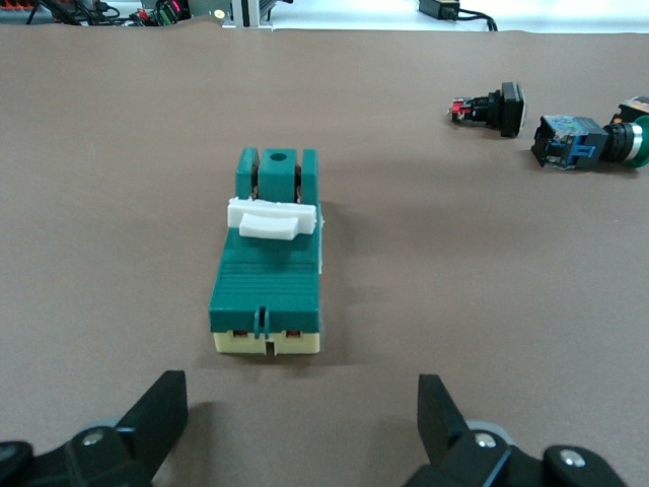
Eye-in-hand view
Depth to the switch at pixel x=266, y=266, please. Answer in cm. 16.8 centimetres.
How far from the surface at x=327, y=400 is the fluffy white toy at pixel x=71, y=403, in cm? Not visible.
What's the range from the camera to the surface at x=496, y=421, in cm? 14.9 centimetres.
